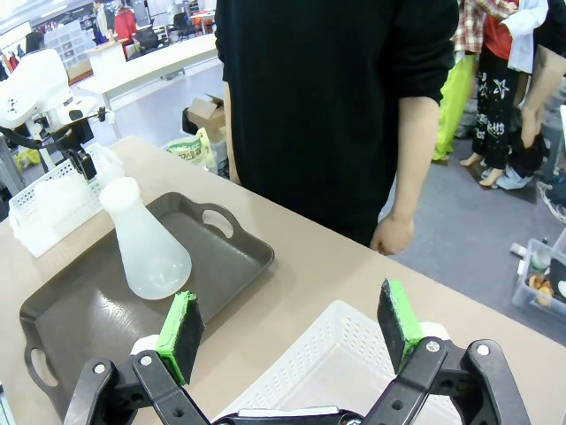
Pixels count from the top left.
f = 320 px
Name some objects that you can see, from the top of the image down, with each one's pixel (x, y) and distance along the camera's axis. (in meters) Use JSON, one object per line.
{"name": "clothed mannequin", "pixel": [104, 18], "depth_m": 4.204}
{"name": "red jacket", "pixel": [125, 19], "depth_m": 4.251}
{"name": "black office chair", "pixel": [185, 29], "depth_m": 5.734}
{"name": "clothed mannequin", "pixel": [508, 49], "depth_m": 1.237}
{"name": "white long table", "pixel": [149, 67], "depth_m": 1.647}
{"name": "cardboard box", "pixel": [82, 67], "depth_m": 4.682}
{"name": "cardboard box", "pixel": [210, 114], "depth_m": 2.152}
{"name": "white plastic basket", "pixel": [38, 227], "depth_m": 0.510}
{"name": "white plastic flask", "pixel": [156, 266], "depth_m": 0.412}
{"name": "clear plastic bin", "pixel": [524, 297], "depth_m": 1.145}
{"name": "dark gray tray", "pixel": [88, 310], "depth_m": 0.436}
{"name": "white plastic basket", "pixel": [341, 360], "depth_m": 0.359}

